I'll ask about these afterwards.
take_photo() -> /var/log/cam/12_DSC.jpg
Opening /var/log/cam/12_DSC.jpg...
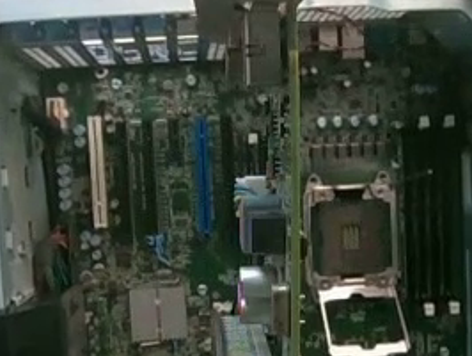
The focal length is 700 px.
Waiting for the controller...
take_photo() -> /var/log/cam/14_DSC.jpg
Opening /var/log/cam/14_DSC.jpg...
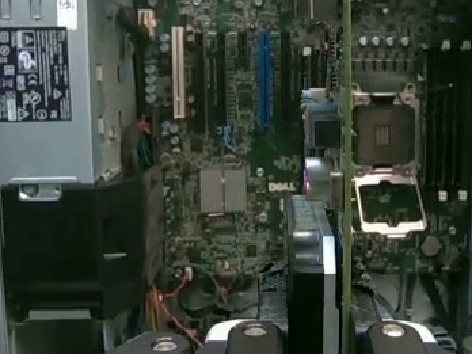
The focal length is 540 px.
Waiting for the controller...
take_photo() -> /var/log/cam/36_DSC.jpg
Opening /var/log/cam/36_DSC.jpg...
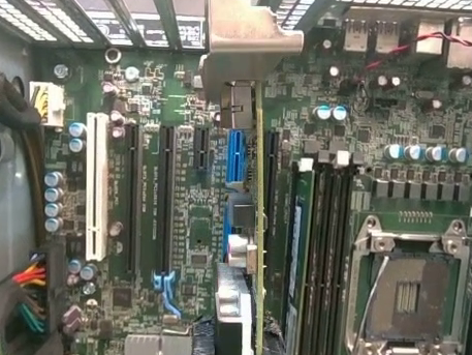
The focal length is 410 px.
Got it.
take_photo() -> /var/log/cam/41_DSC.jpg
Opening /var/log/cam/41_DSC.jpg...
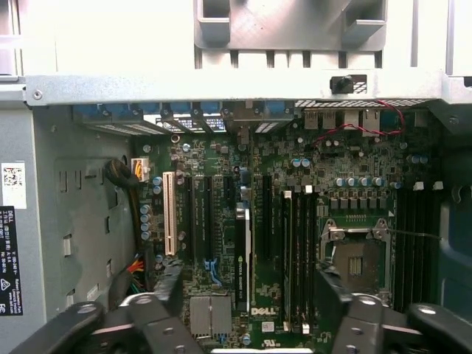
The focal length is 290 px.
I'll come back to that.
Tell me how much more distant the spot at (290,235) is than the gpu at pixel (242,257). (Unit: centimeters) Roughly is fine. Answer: approximately 4 centimeters
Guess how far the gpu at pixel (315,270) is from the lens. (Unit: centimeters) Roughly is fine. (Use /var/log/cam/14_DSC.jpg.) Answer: approximately 12 centimeters
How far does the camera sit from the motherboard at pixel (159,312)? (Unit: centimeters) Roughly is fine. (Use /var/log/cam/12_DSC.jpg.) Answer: approximately 55 centimeters
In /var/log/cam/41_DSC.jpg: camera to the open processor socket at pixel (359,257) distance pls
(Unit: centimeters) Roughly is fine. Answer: approximately 31 centimeters
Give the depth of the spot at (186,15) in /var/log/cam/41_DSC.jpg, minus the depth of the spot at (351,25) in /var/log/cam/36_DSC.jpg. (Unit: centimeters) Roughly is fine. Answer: 8 centimeters
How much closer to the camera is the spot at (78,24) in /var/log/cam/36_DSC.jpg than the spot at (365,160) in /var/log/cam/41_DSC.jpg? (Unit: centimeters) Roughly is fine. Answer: 11 centimeters
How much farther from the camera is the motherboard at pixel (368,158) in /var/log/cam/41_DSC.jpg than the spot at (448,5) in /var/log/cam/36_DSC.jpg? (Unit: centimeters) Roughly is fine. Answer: 9 centimeters
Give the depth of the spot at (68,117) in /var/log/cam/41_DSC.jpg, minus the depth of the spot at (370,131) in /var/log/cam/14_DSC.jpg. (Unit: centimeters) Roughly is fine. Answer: -32 centimeters
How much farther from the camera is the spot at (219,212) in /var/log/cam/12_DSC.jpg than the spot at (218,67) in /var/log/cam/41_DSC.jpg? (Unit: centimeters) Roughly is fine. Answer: 23 centimeters
